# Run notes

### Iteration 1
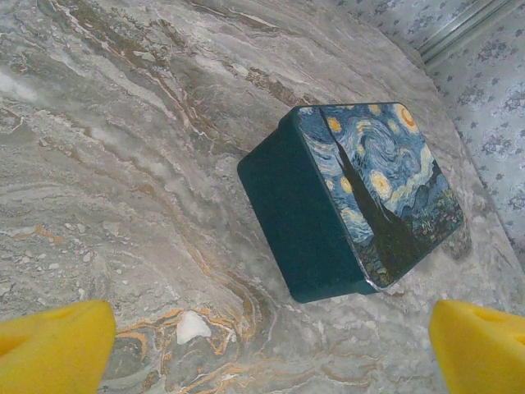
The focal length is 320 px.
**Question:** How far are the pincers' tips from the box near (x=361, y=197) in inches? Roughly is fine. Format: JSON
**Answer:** {"value_in": 5}


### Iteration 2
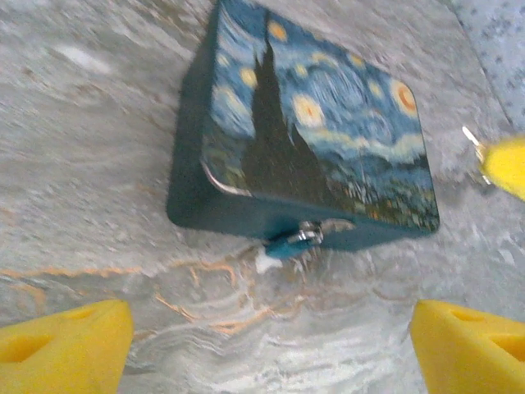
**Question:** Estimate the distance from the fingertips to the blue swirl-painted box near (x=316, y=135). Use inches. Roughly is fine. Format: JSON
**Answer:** {"value_in": 5}

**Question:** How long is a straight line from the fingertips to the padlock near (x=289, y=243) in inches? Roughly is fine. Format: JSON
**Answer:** {"value_in": 5}


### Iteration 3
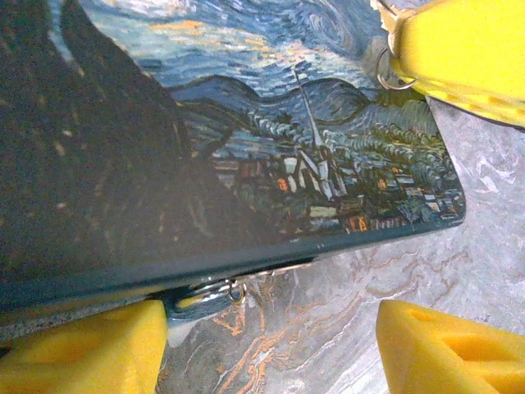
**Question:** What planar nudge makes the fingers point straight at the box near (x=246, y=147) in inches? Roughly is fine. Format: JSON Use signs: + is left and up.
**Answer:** {"left_in": 0, "up_in": 2}


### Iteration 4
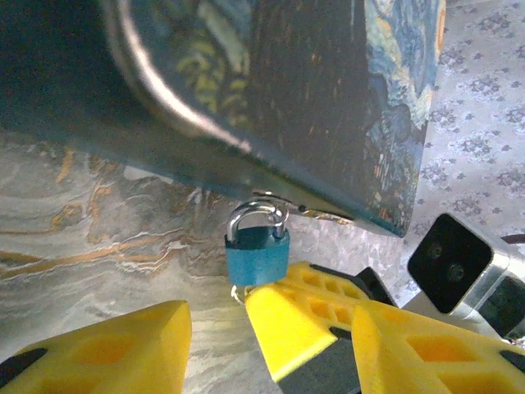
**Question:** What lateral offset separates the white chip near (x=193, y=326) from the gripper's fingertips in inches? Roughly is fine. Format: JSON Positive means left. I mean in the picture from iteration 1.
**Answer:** {"left_in": 2}

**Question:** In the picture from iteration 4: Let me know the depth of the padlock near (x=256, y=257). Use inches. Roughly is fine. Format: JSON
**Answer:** {"value_in": 5}

